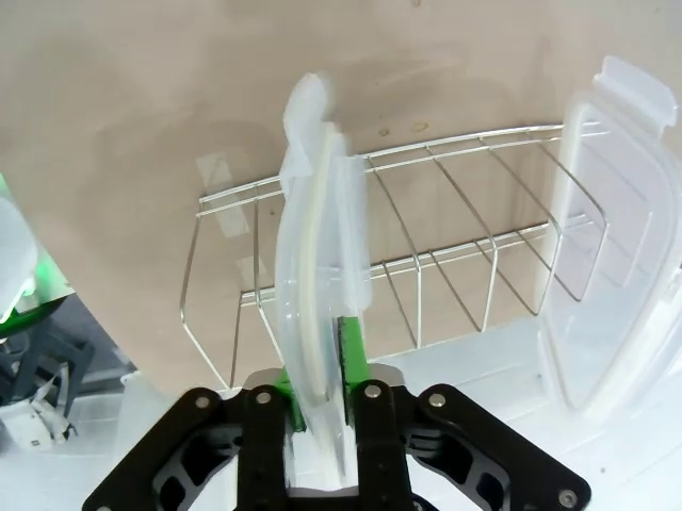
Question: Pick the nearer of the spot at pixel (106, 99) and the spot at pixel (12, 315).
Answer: spot at pixel (106, 99)

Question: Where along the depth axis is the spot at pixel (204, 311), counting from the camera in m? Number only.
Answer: 0.298

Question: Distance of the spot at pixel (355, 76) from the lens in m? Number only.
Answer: 0.202

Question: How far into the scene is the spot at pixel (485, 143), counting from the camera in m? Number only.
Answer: 0.239

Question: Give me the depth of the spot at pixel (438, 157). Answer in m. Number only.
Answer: 0.238

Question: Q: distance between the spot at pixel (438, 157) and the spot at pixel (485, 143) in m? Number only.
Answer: 0.036

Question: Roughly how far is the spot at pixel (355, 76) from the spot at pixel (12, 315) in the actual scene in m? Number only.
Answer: 0.515

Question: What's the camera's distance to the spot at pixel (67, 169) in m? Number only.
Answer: 0.203

